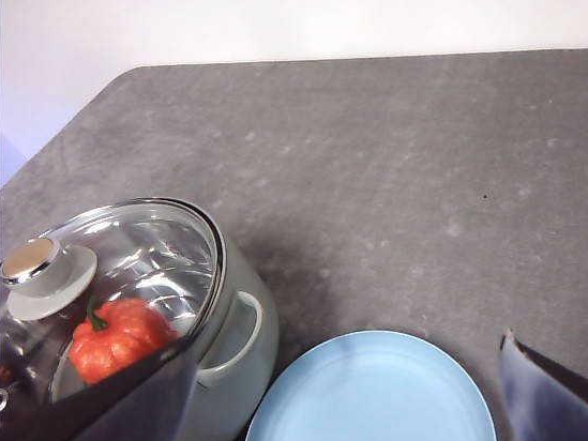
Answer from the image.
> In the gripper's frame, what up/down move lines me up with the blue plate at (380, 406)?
Down: 7.9 in
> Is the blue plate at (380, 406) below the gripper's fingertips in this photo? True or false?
True
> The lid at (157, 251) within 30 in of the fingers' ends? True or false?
True
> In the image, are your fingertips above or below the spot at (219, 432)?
Above
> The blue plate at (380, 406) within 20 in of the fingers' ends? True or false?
True
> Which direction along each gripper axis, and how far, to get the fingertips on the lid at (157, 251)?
Left: 7.5 in, down: 3.9 in, forward: 13.5 in
